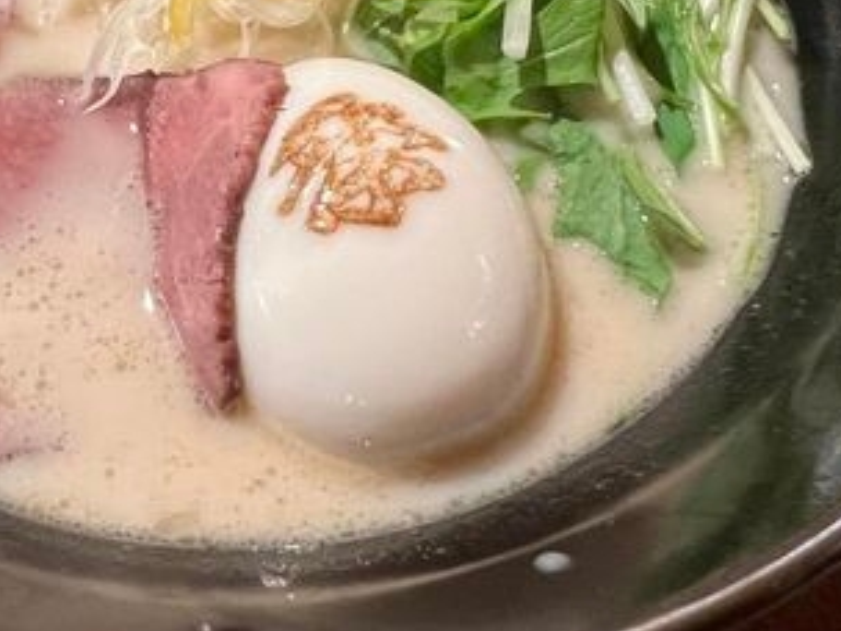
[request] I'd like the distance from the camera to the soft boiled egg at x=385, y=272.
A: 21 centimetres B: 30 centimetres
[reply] B
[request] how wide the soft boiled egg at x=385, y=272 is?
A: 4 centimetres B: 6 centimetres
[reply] A
